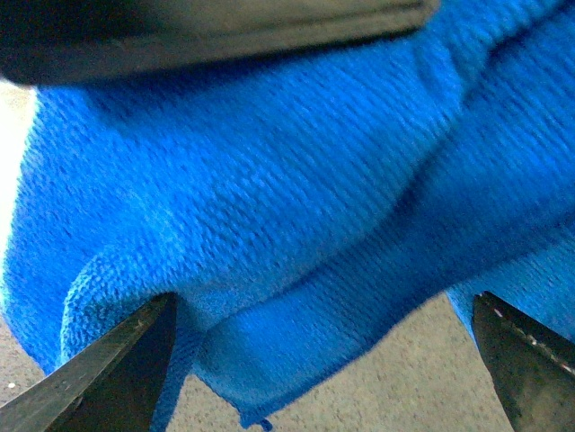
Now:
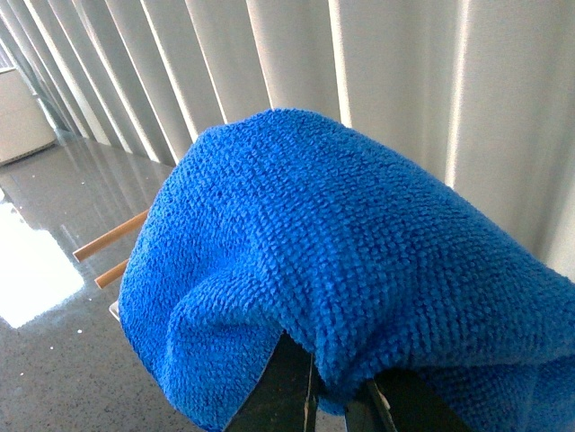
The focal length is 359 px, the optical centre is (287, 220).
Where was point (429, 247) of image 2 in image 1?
moved
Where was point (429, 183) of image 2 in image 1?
moved
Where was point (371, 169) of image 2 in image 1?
moved
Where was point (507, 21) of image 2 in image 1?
out of view
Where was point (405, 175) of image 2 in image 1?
moved
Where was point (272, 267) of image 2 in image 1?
moved
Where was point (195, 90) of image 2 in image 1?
out of view
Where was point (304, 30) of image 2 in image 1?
out of view
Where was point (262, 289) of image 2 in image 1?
moved
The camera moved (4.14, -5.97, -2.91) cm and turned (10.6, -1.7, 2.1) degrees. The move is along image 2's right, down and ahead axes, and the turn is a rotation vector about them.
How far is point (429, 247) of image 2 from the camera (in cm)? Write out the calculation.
In image 1: it moved, so can't triangulate
Estimated depth: about 7.1 cm
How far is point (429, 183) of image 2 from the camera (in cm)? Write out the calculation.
In image 1: it moved, so can't triangulate
Estimated depth: about 8.4 cm
